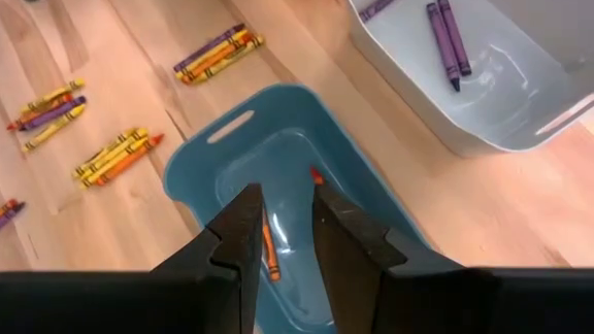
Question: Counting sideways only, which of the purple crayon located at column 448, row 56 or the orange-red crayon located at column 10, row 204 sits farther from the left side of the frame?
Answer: the purple crayon

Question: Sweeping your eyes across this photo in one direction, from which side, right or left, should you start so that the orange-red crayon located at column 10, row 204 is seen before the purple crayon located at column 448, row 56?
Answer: left

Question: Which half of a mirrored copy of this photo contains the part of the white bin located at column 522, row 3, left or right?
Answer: left

